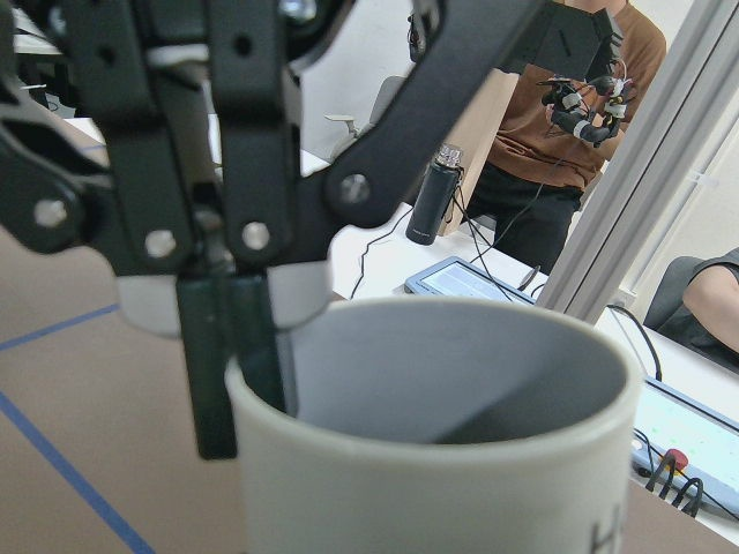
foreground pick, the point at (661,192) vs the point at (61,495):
point at (61,495)
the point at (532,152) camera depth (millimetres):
1540
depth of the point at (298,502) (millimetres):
86
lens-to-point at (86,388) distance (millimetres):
478
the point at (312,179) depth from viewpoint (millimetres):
104
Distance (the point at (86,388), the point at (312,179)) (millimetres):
463
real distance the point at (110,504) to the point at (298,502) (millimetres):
381
